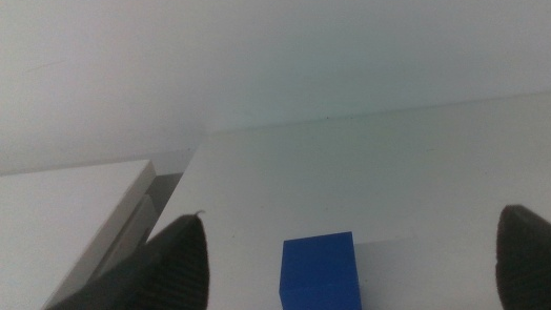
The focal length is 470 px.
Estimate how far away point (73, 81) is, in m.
0.623
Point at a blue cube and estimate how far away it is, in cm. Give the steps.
Position in the image: (321, 272)
Endpoints: (279, 281), (357, 271)
Size in the image = sqrt((357 - 279)^2 + (281 - 271)^2) = 79 px
True size: about 5.1 cm
Distance = focal length * true size / size in the image = 470 * 5.1 / 79 = 30.3 cm
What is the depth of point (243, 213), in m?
0.479
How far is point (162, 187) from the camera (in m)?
0.598
